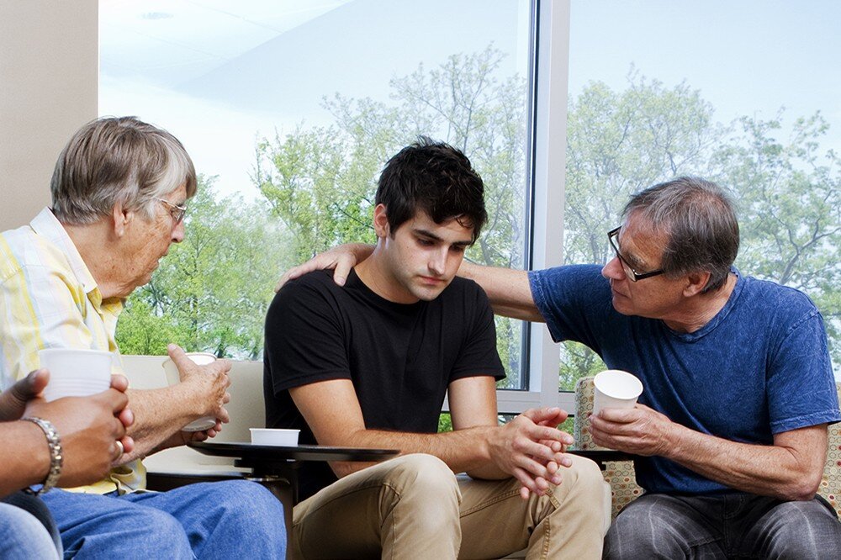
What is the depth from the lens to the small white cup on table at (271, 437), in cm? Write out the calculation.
Edge pixels: (250, 436), (299, 438)
True size across the view ≈ 10.2 cm
Size in pixels = √((299 - 250)² + (438 - 436)²) = 49 px
Focal length ≈ 990 px
Depth = focal length · true size / size in pixels = 990 · 10.2 / 49 = 206.1 cm
